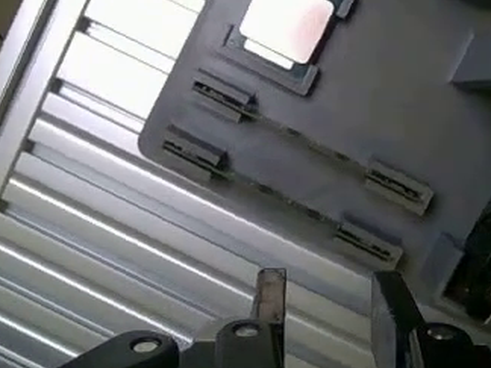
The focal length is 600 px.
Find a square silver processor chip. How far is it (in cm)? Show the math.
Location: (285, 21)
Edges: (252, 2), (321, 36)
Apparent span = √((321 − 252)² + (36 − 2)²) = 77 px
True span ≈ 4.2 cm
Distance = focal length × true span / apparent span = 600 × 4.2 / 77 = 32.7 cm
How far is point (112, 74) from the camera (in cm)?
35.3
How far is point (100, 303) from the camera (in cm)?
35.8
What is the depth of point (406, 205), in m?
0.318
